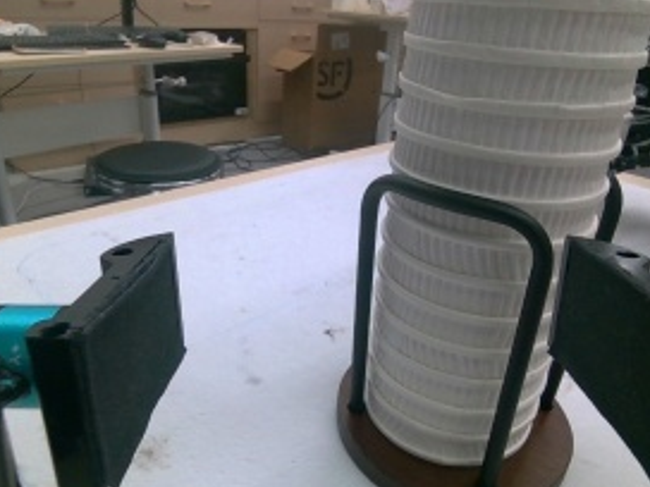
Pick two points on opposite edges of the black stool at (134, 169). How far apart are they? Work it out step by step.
Physical size ≈ 32.2 cm
Opposite edges: (87, 177), (219, 155)
Size in pixels = √((219 − 87)² + (177 − 155)²) = 134 px
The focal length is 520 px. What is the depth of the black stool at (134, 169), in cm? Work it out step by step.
Depth = focal length × physical size / size in pixels = 520 × 32.2 / 134 = 125.0 cm
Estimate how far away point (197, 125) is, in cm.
272.0
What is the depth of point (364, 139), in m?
2.868
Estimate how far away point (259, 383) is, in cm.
26.6
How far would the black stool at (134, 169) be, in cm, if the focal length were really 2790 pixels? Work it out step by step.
Depth = focal length × physical size / size in pixels = 2790 × 32.2 / 134 = 670.4 cm
